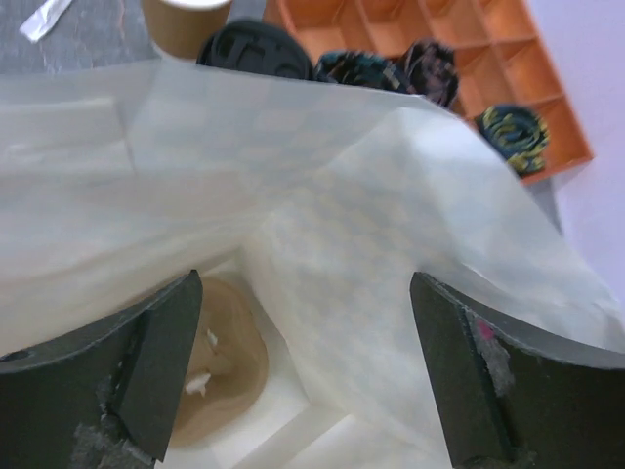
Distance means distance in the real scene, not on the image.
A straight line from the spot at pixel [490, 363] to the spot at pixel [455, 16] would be 20 inches long.
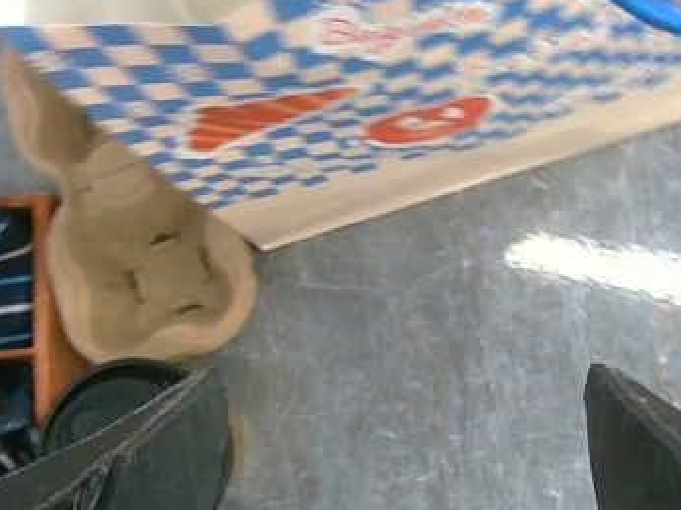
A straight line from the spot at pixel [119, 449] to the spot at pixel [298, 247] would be 14 inches long.
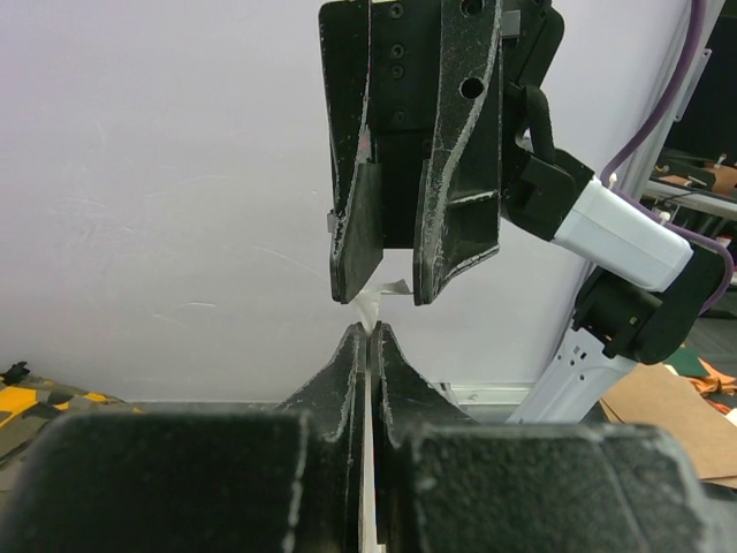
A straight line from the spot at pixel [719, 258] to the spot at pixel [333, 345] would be 22 inches long.
